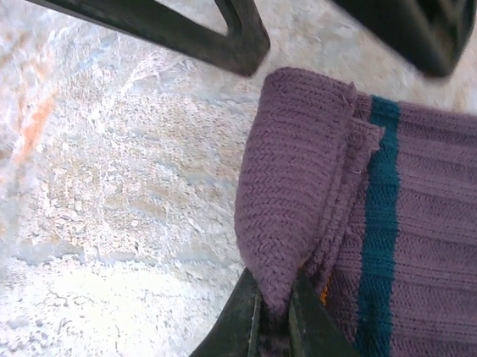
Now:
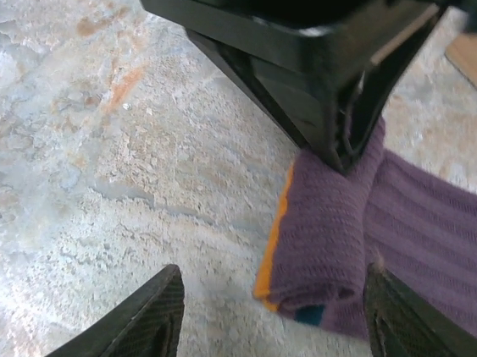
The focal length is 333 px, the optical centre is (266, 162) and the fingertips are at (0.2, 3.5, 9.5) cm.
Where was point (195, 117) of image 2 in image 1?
[117, 137]
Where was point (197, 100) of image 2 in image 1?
[118, 115]
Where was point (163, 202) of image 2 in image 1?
[95, 252]
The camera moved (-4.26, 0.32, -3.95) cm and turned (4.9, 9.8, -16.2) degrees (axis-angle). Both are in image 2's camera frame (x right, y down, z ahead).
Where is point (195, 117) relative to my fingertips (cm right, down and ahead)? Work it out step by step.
In image 1: (117, 137)
Lens distortion: small
Without the rotation = (117, 137) rotated by (-4.9, -9.8, 16.2) degrees = (55, 112)
Parallax in x = 55 - 195 = -140 px
Pixels from centre = 55 - 266 = -211 px
Depth = (focal length * move right - pixels from centre * move ahead) / parallax = (333 * (-4.26) - (-211) * (-3.95)) / (-140) = (-1418.58 - 833.45) / (-140) = -2252.03 / (-140) = 16.1 cm
Right of the camera = (x - centre x) * depth / focal length = (195 - 266) * 16.1 / 333 = -3.4 cm
Down from the camera = (y - centre y) * depth / focal length = (117 - 162) * 16.1 / 333 = -2.2 cm
From the fingertips = (right, down, depth) - fingertips = (-3.4, -2.2, 16.1) - (0.2, 3.5, 9.5) = (-3.6, -5.7, 6.6) cm
Between the fingers? no
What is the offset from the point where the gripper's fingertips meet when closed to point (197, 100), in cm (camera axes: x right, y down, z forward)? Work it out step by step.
In image 1: (118, 115)
Lens distortion: small
Without the rotation = (118, 115) rotated by (-4.9, -9.8, 16.2) degrees = (64, 90)
Parallax in x = 64 - 197 = -133 px
Pixels from centre = 64 - 266 = -202 px
Depth = (focal length * move right - pixels from centre * move ahead) / parallax = (333 * (-4.26) - (-202) * (-3.95)) / (-133) = (-1418.58 - 797.9) / (-133) = -2216.48 / (-133) = 16.7 cm
Right of the camera = (x - centre x) * depth / focal length = (197 - 266) * 16.7 / 333 = -3.5 cm
Down from the camera = (y - centre y) * depth / focal length = (100 - 162) * 16.7 / 333 = -3.1 cm
From the fingertips = (right, down, depth) - fingertips = (-3.5, -3.1, 16.7) - (0.2, 3.5, 9.5) = (-3.7, -6.6, 7.2) cm
Between the fingers? no
